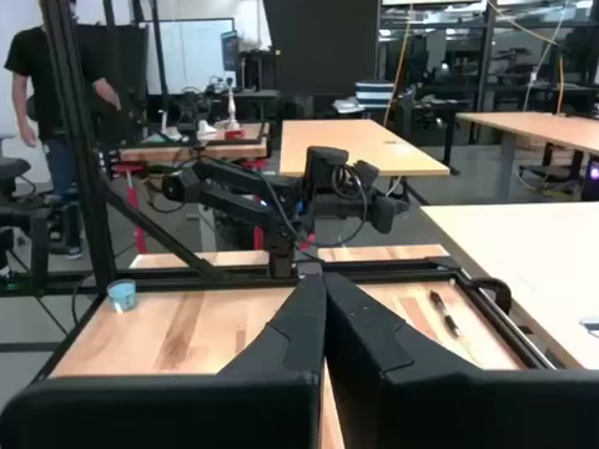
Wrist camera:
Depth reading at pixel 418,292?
about 0.81 meters
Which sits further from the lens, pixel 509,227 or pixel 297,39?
pixel 297,39
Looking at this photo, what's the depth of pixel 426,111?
about 4.07 meters
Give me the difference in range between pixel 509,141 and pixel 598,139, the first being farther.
about 1.11 meters
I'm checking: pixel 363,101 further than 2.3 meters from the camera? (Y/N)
Y
